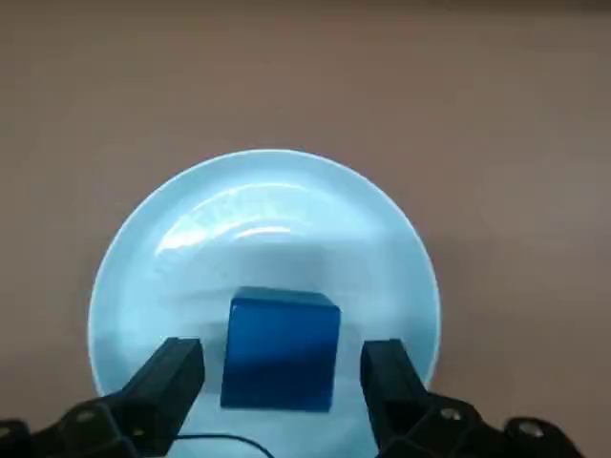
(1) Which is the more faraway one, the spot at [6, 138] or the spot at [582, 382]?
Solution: the spot at [582, 382]
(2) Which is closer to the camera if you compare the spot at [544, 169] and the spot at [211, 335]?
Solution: the spot at [211, 335]
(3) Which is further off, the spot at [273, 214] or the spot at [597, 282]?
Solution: the spot at [597, 282]
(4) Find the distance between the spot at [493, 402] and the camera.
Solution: 236 mm
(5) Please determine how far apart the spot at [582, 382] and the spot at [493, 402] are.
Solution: 67 mm
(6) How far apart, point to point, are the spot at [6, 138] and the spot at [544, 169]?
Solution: 329 mm
